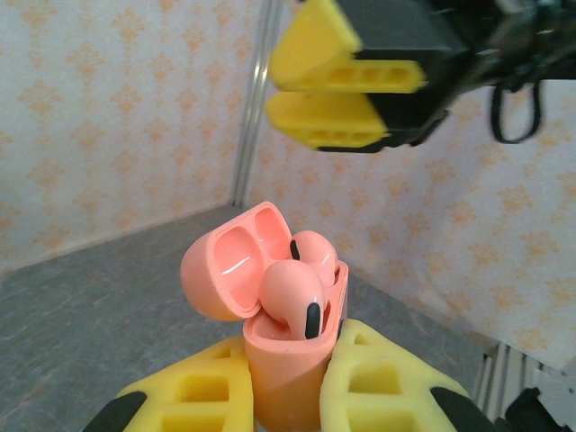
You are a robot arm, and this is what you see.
Is pixel (63, 409) in front of the salmon-pink charging case @ (283, 373), as seen from the camera?
(a) No
(b) Yes

(a) No

Which has more distance from the camera: pixel (127, 256) or pixel (45, 354)?
(a) pixel (45, 354)
(b) pixel (127, 256)

(b) pixel (127, 256)

What's the as-the-crow-flies distance from the salmon-pink charging case @ (283, 373) to pixel (290, 329)?

1.0 centimetres

